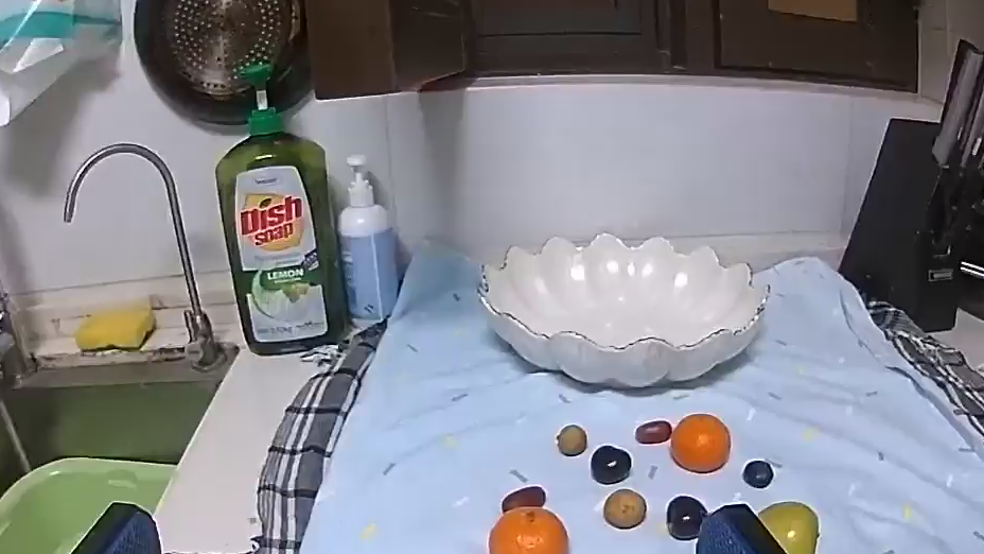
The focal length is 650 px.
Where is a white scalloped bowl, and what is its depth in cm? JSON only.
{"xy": [609, 312], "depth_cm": 68.1}
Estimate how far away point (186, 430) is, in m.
0.70
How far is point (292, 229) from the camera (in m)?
0.62
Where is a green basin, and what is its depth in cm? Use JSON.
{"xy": [50, 508], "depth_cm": 67.5}
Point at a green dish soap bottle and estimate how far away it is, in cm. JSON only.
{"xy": [274, 177], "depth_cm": 59.8}
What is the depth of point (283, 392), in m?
0.60
